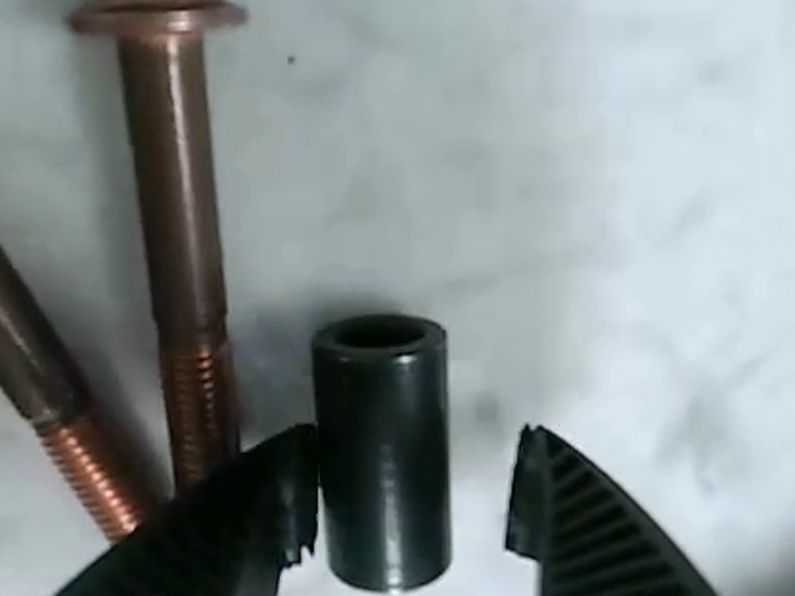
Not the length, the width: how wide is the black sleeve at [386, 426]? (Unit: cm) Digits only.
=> 1.7
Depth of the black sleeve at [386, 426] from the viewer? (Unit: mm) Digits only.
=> 110
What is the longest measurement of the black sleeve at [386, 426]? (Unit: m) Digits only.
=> 0.037
